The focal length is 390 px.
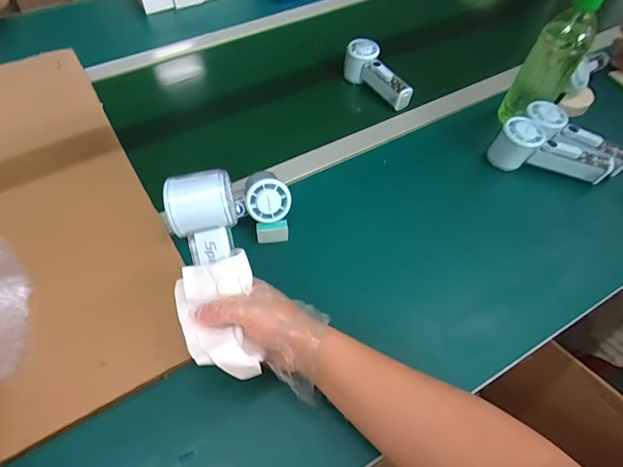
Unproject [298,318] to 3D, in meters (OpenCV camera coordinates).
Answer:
(-0.013, 0.080, 0.369)

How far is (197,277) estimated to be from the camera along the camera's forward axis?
1.213 feet

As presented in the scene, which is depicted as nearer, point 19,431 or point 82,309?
point 19,431

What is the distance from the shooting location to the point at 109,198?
560 mm

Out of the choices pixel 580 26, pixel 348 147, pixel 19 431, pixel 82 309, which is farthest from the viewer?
pixel 348 147

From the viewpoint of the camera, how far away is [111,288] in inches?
17.46

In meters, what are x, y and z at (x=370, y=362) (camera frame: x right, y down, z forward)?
(0.053, 0.120, 0.371)

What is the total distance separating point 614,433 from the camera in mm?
777

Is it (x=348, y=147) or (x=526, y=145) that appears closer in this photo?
(x=526, y=145)

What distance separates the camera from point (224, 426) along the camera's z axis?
381 millimetres

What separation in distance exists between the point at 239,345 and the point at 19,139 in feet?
1.85

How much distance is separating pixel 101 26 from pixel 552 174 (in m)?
1.01

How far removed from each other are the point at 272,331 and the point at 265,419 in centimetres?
10.0

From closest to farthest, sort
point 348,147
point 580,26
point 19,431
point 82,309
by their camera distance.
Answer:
point 19,431, point 82,309, point 580,26, point 348,147

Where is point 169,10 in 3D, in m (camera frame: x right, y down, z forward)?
(-0.342, -0.535, 0.911)

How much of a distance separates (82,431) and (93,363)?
6.5 centimetres

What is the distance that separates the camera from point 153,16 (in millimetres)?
898

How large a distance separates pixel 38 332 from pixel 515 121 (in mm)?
668

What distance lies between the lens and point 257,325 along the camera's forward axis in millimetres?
352

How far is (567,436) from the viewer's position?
837mm

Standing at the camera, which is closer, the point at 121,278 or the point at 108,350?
the point at 108,350

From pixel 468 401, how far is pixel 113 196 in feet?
1.72

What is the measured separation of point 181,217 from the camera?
13.78 inches
